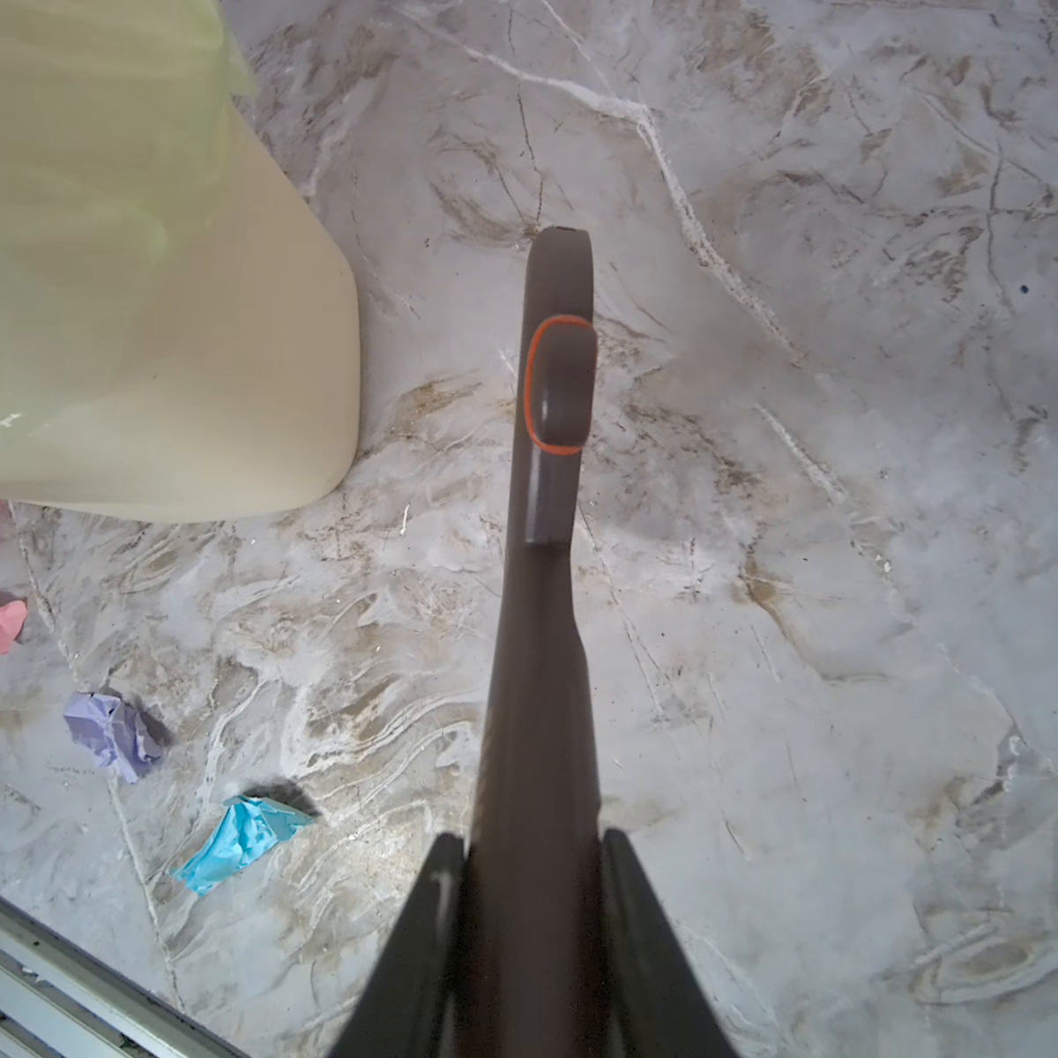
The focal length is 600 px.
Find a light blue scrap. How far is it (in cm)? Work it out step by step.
Location: (257, 824)
Opposite edges: (174, 876), (281, 804)
Span in pixels = √((281 − 174)² + (876 − 804)²) = 129 px
True span ≈ 7.7 cm
Distance from the camera = focal length × true span / span in pixels = 600 × 7.7 / 129 = 35.8 cm
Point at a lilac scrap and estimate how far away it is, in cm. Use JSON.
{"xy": [105, 725], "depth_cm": 39.2}
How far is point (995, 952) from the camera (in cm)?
27.4
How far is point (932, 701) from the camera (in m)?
0.29
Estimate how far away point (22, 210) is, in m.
0.16
